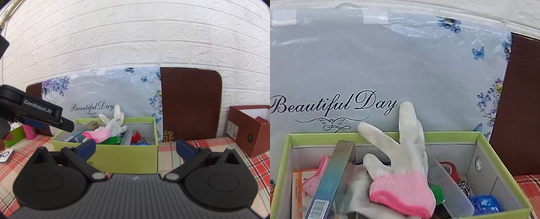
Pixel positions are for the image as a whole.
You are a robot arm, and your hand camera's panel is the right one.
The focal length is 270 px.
The segment joining the spot at (498,207) and the pink cuff near (400,173) has a length of 13.2 centimetres.
The z-distance from the camera to the spot at (489,12) is 35.5 centimetres.
The estimated depth of the pink cuff near (400,173) from the camera is 29.5 centimetres.
In camera coordinates, the spot at (355,118) has a depth of 35.9 centimetres.
The real-world distance between the spot at (413,107) and the spot at (355,118) is approximately 7.7 centimetres.
Between the spot at (424,212) and the spot at (413,107), the greater distance from the camera belongs to the spot at (413,107).
Measured point to point, the spot at (476,178) and the spot at (424,212) are 18.3 centimetres apart.
The spot at (438,155) has a depth from the camera of 40.0 centimetres.
